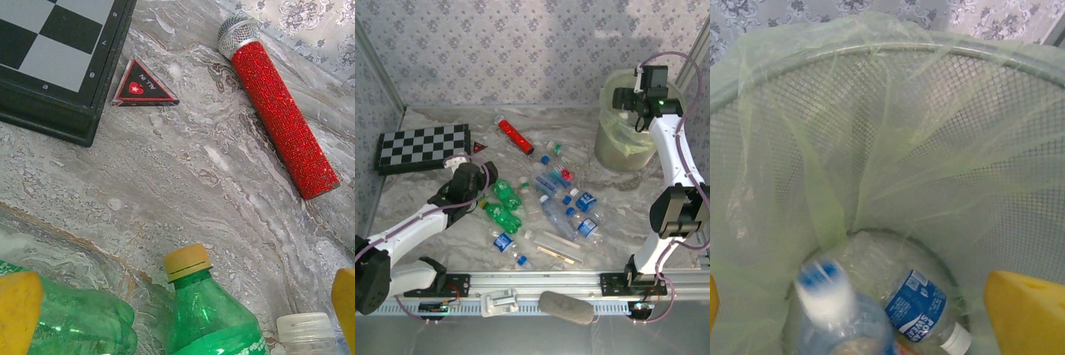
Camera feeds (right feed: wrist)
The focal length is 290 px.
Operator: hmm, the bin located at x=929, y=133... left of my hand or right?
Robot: The bin located at x=929, y=133? right.
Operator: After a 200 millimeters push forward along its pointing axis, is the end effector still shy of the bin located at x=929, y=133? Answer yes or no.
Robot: No.
